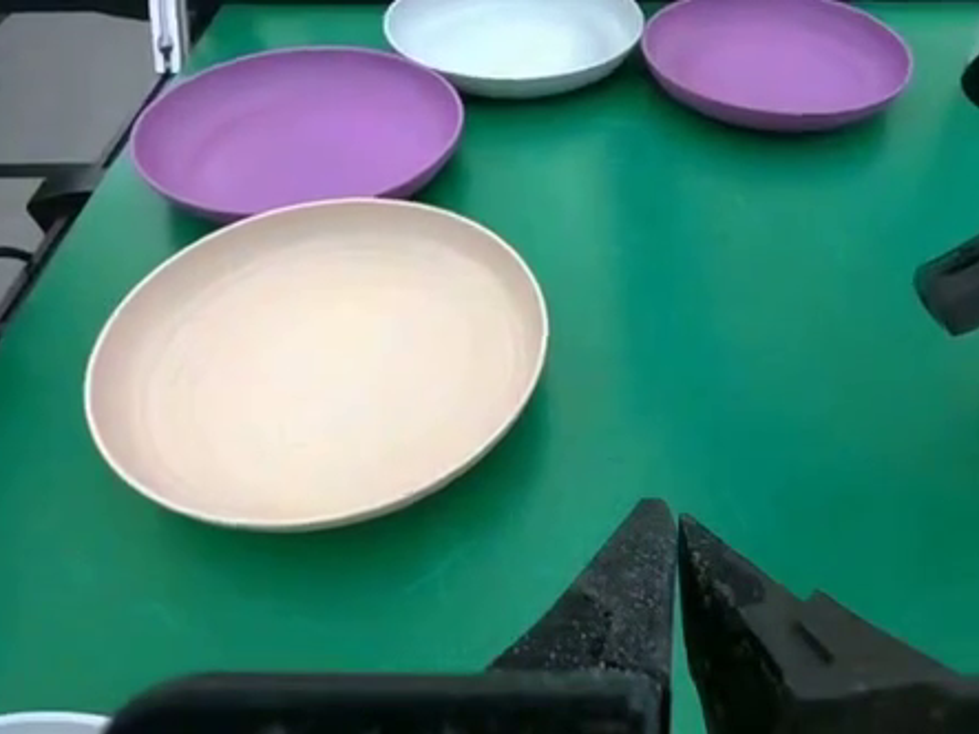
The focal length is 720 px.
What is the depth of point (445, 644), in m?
0.26
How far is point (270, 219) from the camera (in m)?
0.37
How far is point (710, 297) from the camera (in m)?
0.38
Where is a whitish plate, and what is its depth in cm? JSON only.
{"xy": [513, 47], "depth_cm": 55.3}
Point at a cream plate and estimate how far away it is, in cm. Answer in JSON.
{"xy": [317, 357], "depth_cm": 34.4}
